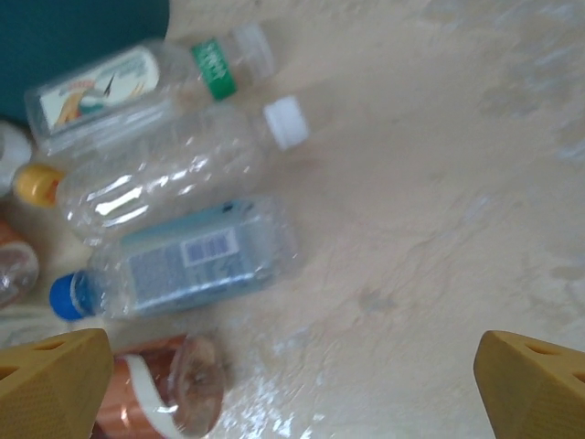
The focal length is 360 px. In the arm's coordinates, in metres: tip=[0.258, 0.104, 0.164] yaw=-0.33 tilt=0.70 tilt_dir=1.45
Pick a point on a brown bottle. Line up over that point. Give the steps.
Brown bottle: at (165, 389)
Where the gripper would land: (333, 315)
Error right in the picture ≈ -0.084 m
Error up in the picture ≈ -0.035 m
Picture right, in the arm's axes = (cos(yaw), sin(yaw)) = (cos(-0.33), sin(-0.33)) = (0.946, -0.324)
Picture up, in the arm's axes = (-sin(yaw), cos(yaw)) = (0.324, 0.946)
Move = error right · picture right + error up · picture up = -0.084 · (0.946, -0.324) + (-0.035) · (0.324, 0.946) = (-0.091, -0.006) m
Target = tip + move = (0.258, 0.104) + (-0.091, -0.006) = (0.167, 0.098) m
Distance to move = √((-0.091)² + (-0.006)²) = 0.091 m
Lined up to begin with (within 0.02 m)? 0.091 ≥ 0.02, so no
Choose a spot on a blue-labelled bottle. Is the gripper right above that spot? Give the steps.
Blue-labelled bottle: at (184, 261)
Where the gripper would land: (333, 315)
Error right in the picture ≈ -0.080 m
Error up in the picture ≈ 0.033 m
Picture right, in the arm's axes = (cos(yaw), sin(yaw)) = (cos(-0.33), sin(-0.33)) = (0.946, -0.324)
Picture up, in the arm's axes = (-sin(yaw), cos(yaw)) = (0.324, 0.946)
Move = error right · picture right + error up · picture up = -0.080 · (0.946, -0.324) + 0.033 · (0.324, 0.946) = (-0.065, 0.057) m
Target = tip + move = (0.258, 0.104) + (-0.065, 0.057) = (0.193, 0.161) m
Distance to move = √((-0.065)² + 0.057²) = 0.086 m
Lined up (within 0.02 m)? 0.086 ≥ 0.02, so no
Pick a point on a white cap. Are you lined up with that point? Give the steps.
White cap: at (287, 123)
Where the gripper would land: (333, 315)
Error right in the picture ≈ -0.022 m
Error up in the picture ≈ 0.117 m
Picture right, in the arm's axes = (cos(yaw), sin(yaw)) = (cos(-0.33), sin(-0.33)) = (0.946, -0.324)
Picture up, in the arm's axes = (-sin(yaw), cos(yaw)) = (0.324, 0.946)
Move = error right · picture right + error up · picture up = -0.022 · (0.946, -0.324) + 0.117 · (0.324, 0.946) = (0.017, 0.118) m
Target = tip + move = (0.258, 0.104) + (0.017, 0.118) = (0.275, 0.222) m
Distance to move = √(0.017² + 0.118²) = 0.119 m
Lined up (within 0.02 m)? 0.119 ≥ 0.02, so no
